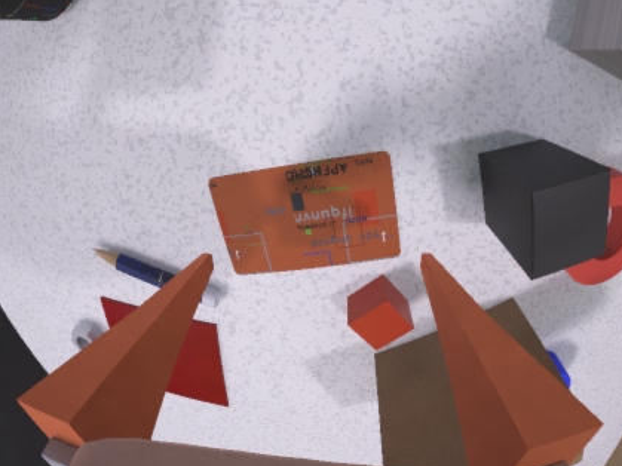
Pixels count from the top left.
As seen in the photo, which lies farther from the camera: the block at (379, 313) or the tile at (193, 359)?
A. the block
B. the tile
B

i need the depth for the pencil at (152, 273)
A. 0.740 metres
B. 1.499 metres
C. 0.180 metres
D. 0.365 metres
C

Which is at less depth: the card at (309, 214) or the nut at (85, 331)?
A. the card
B. the nut
A

Quick sanity check: point (411, 218) more than 0.4 metres out from the camera?
A. No
B. Yes
A

Point (313, 411) is it farther from camera than point (597, 143)?
A. No
B. Yes
B

How far does point (373, 374) lie from the point of view of this shot?
A. 0.210 metres
B. 0.098 metres
C. 0.143 metres
D. 0.307 metres
A

Point (483, 279) — depth?
A. 0.849 metres
B. 0.293 metres
C. 0.172 metres
D. 0.499 metres
C

What distance separates point (550, 21) from the camera?
A. 0.035 metres
B. 0.075 metres
C. 0.051 metres
D. 0.110 metres
D

